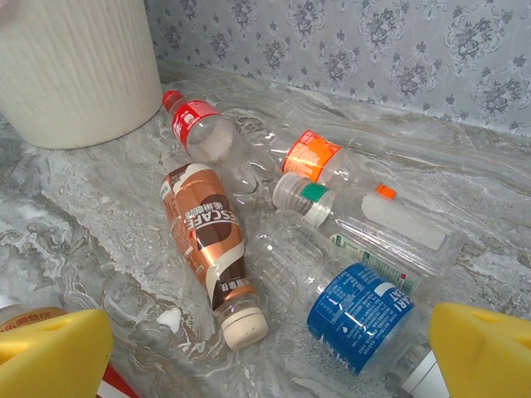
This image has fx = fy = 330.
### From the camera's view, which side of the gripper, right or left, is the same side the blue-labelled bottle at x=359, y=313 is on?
Right

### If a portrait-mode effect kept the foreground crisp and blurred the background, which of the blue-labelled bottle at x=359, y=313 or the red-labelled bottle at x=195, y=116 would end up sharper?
The blue-labelled bottle

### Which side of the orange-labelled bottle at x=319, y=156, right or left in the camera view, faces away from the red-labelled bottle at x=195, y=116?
Right

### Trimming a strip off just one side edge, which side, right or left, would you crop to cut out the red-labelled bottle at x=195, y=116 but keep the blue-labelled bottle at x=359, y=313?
Left

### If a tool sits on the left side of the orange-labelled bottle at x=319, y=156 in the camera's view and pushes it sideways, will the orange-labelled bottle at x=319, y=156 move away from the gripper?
Yes

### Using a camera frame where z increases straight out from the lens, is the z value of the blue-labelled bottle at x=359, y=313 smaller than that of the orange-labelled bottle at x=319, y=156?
Yes

